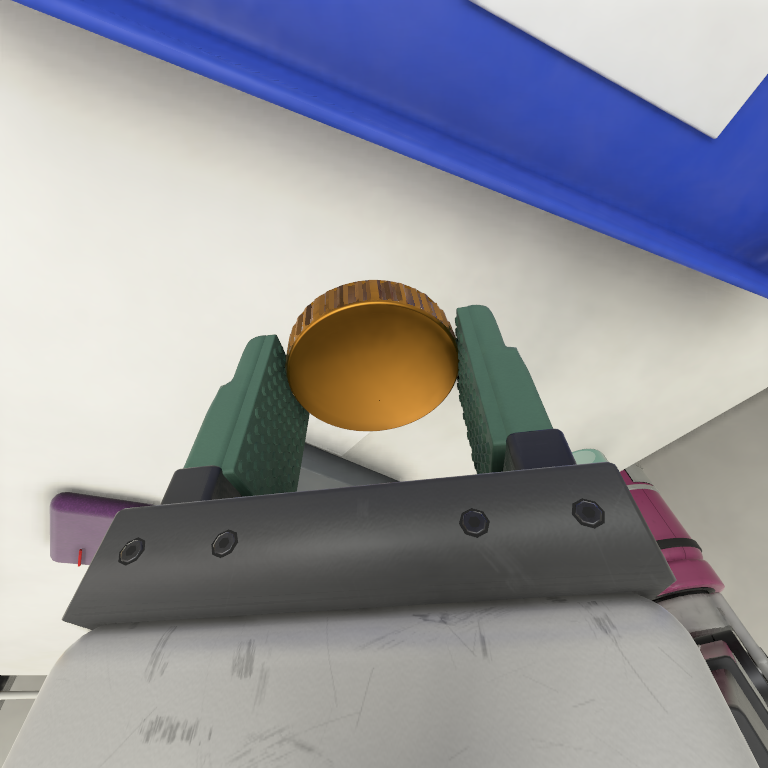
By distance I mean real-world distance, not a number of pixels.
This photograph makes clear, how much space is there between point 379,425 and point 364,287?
54 mm

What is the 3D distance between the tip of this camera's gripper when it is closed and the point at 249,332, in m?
0.207

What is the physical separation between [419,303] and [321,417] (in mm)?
55

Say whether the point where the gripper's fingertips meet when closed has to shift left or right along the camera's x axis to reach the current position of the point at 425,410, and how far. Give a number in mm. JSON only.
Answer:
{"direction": "right", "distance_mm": 19}

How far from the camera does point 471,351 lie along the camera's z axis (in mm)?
99

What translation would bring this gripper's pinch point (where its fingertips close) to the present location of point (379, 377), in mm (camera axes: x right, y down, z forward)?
(2, 5, -8)

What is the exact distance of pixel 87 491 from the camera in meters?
0.427

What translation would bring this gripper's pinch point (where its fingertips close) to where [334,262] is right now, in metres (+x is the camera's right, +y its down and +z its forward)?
(-0.033, -0.082, 0.141)

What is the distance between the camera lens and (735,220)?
277 millimetres

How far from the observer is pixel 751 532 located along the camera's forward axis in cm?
149.7

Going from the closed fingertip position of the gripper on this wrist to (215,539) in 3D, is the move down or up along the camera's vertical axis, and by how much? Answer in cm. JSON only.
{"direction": "down", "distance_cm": 3.5}

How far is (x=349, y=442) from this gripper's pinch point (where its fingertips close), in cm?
29.3

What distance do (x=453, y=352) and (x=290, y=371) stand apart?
53 mm

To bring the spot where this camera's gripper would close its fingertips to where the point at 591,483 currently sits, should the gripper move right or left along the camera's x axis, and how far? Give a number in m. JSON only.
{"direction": "right", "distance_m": 0.038}

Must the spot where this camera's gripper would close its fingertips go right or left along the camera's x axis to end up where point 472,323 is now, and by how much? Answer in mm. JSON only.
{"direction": "right", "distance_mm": 29}

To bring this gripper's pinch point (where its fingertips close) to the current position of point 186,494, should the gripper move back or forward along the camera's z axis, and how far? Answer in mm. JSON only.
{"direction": "back", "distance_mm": 52}

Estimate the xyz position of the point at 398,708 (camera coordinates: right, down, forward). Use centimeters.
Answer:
(0.2, 4.0, 4.5)

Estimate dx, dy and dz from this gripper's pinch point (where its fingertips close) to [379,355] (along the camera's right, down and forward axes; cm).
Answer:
(0.2, -0.2, -1.5)

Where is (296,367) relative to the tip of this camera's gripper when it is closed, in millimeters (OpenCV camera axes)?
(-24, 2, -14)

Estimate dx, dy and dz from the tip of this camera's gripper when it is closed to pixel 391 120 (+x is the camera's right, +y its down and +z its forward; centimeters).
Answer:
(0.7, -11.8, 4.5)
